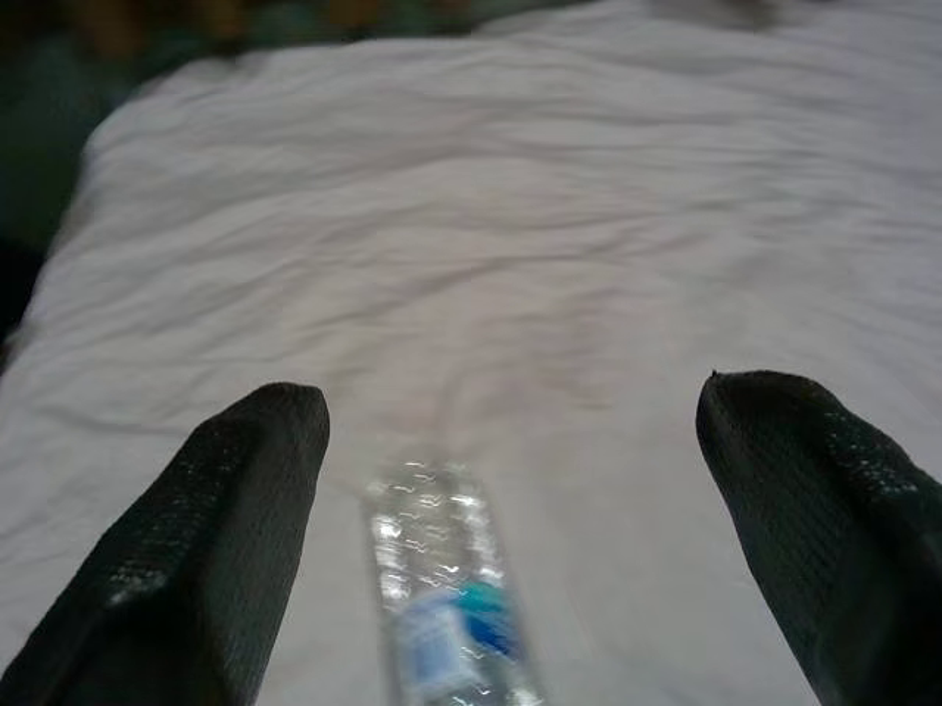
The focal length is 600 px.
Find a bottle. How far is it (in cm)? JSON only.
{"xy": [452, 636], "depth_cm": 31.5}
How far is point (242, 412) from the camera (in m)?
0.081
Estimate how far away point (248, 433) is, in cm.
7.5
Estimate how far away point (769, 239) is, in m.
0.504
